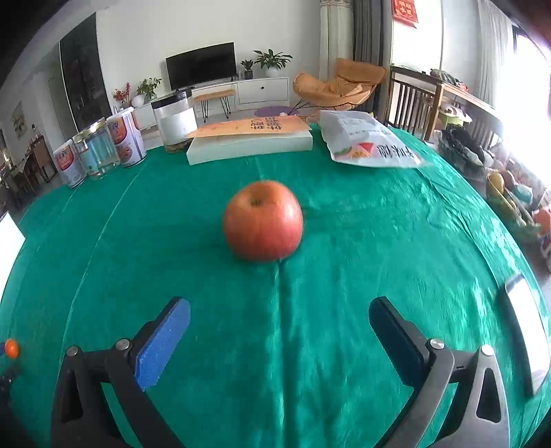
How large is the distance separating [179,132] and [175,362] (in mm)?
373

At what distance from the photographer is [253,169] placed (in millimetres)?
286

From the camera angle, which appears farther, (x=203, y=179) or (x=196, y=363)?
(x=203, y=179)

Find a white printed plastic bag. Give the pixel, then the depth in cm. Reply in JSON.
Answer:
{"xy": [368, 140], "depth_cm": 26.7}

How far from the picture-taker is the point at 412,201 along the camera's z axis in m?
0.231

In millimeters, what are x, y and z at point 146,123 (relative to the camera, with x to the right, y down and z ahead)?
(-1743, -1491, 2092)

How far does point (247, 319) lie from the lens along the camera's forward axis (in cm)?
14.9

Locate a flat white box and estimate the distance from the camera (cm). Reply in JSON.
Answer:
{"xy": [251, 145], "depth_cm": 30.7}

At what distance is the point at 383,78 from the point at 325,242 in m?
2.123

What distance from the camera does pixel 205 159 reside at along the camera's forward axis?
1.021 feet

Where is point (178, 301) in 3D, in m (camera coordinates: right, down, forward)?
(-0.052, 0.033, 0.098)

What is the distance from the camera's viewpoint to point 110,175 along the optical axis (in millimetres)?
338

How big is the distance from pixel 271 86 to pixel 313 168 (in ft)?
8.067

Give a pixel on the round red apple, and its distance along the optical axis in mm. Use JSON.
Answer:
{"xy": [262, 221], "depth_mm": 149}

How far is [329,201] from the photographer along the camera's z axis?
234mm

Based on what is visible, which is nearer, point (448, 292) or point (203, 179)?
point (448, 292)

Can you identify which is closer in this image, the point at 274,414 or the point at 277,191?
the point at 274,414

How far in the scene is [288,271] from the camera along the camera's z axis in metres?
0.176

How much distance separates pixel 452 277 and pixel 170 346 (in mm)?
236

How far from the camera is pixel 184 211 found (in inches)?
9.28

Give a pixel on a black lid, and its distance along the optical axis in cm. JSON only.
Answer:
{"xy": [172, 98], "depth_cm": 28.6}
